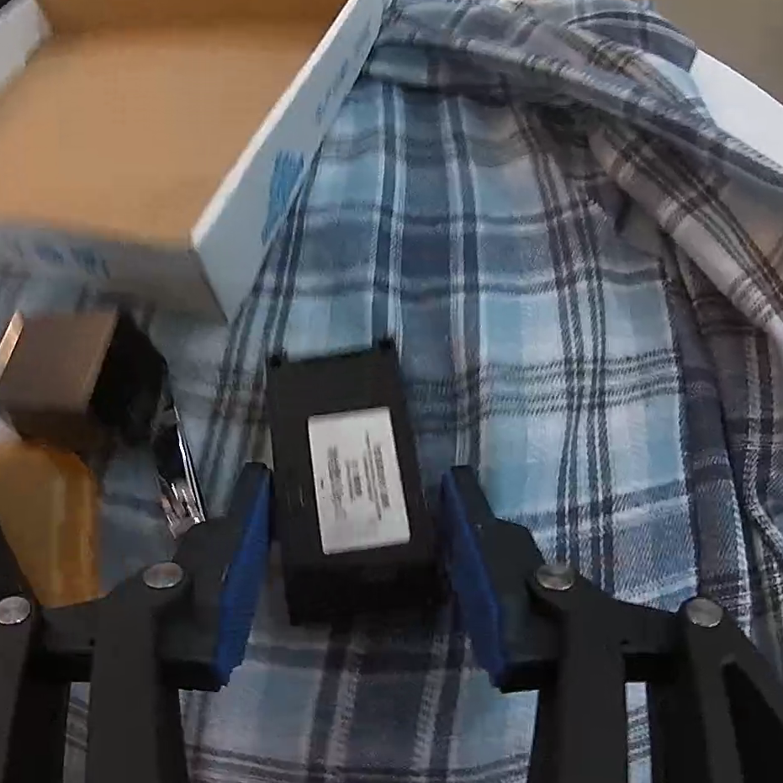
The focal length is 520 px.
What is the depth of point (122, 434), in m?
0.12
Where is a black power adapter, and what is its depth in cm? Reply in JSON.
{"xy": [356, 533], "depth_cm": 10.3}
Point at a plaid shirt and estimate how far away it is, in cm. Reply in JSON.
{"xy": [632, 325], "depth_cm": 14.7}
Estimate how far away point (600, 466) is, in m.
0.13
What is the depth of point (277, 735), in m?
0.10
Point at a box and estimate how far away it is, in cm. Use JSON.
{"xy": [127, 131], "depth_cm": 20.5}
